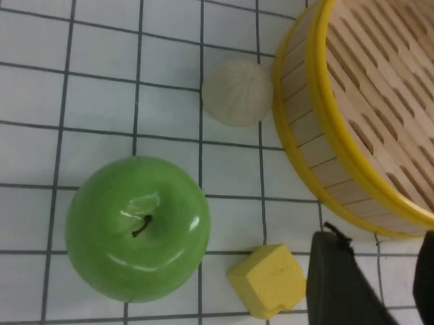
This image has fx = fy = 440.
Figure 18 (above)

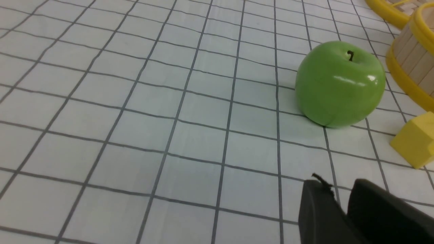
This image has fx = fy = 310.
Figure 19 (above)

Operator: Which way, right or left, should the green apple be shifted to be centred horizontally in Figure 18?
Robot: Right.
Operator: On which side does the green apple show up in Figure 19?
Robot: Right.
